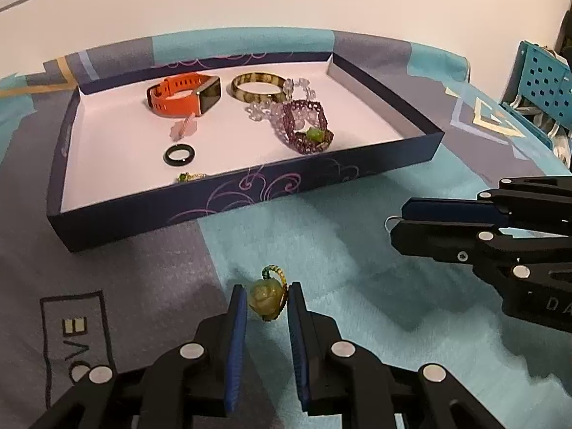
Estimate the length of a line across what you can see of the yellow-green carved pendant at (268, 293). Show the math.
Actual size ≈ 2.1 cm
Endpoints: (254, 312), (284, 275)
Size in the image = √((284 − 254)² + (312 − 275)²) = 48 px
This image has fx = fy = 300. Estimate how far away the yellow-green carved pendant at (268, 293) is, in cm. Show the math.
Depth = focal length × actual size ÷ size in the image = 300 × 2.1 ÷ 48 = 13.1 cm
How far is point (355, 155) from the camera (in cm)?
19.1
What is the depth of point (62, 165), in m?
0.17
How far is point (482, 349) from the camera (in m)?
0.13
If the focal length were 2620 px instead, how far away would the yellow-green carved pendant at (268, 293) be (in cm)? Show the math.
Depth = focal length × actual size ÷ size in the image = 2620 × 2.1 ÷ 48 = 114.6 cm
